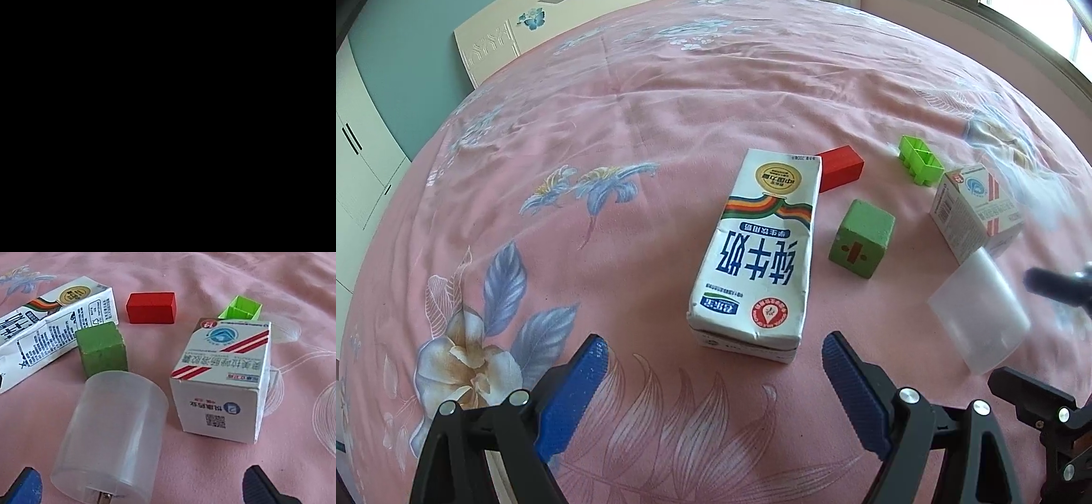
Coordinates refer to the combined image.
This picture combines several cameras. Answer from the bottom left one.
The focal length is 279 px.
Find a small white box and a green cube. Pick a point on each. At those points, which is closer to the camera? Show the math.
Small white box: at (224, 381), depth ≈ 12.1 cm
Green cube: at (101, 347), depth ≈ 18.2 cm
Comparison: 12.1 < 18.2
Closer: small white box
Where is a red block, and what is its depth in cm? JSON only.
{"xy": [151, 308], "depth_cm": 22.4}
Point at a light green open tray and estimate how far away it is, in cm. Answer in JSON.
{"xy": [242, 309], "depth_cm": 19.9}
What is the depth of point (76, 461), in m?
0.113
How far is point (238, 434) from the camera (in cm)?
13.9
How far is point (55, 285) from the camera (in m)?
0.288
